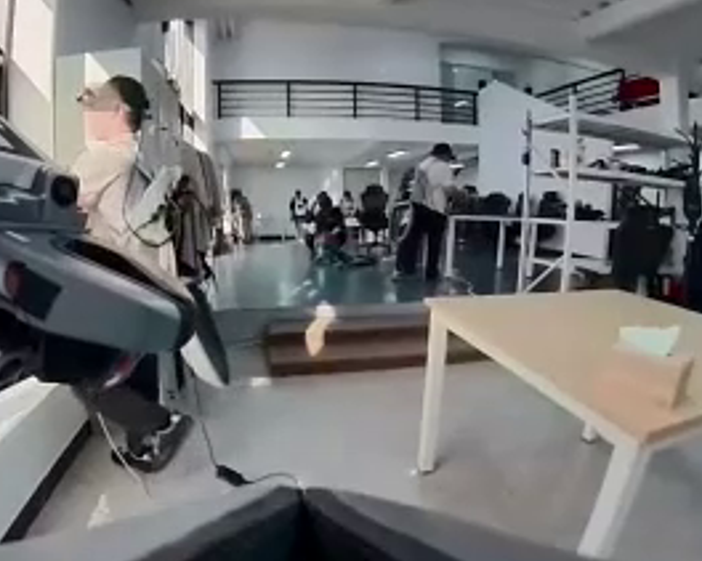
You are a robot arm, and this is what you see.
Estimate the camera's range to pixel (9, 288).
0.145 m
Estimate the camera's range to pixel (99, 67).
1.445 m
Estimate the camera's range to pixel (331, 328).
2.937 m
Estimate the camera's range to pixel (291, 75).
5.021 m
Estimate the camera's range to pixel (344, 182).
5.446 m
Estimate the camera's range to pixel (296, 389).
2.396 m
